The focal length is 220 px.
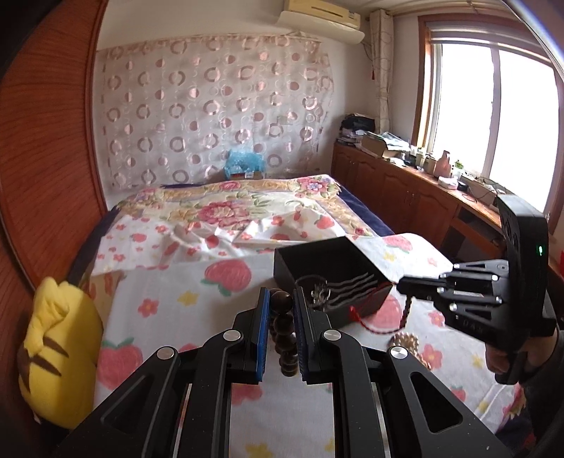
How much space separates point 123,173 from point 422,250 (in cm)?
229.0

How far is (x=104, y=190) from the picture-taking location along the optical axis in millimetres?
1597

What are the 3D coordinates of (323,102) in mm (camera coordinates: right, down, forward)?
(426, -1385, 1848)

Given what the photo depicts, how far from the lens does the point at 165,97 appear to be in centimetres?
139.2

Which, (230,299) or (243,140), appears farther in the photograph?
(243,140)

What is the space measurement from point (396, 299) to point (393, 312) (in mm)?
31

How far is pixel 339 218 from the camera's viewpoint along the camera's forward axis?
1.127 metres

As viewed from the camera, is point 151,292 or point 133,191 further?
point 133,191

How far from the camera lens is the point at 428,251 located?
1.425 feet

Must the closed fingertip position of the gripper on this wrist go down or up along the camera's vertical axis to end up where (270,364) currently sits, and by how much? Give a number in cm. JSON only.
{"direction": "down", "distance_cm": 11.1}

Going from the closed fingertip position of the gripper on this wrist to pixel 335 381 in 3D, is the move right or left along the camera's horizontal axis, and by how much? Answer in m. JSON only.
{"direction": "right", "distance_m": 0.018}

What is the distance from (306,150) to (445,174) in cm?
137.1

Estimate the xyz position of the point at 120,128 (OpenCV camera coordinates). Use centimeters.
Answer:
(-147.2, -101.3, 137.3)

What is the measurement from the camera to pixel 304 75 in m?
1.641

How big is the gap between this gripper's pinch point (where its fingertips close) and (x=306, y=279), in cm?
20.0

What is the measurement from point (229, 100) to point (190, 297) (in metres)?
1.922

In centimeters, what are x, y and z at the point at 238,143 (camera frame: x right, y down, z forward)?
(-41.6, -91.7, 190.7)

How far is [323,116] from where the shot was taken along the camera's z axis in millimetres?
1929

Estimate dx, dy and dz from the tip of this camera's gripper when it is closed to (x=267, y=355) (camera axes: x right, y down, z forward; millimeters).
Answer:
(-17, 104, 102)

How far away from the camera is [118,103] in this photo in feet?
4.037

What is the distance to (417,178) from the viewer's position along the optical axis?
127.9 cm

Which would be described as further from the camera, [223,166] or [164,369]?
[223,166]

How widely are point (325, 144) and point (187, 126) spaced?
55.52 inches

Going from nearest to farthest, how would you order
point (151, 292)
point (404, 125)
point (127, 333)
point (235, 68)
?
1. point (127, 333)
2. point (151, 292)
3. point (235, 68)
4. point (404, 125)

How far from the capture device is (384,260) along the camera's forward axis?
40.0cm

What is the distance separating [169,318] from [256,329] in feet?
0.802

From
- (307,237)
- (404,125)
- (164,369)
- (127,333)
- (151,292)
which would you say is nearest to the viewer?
(164,369)
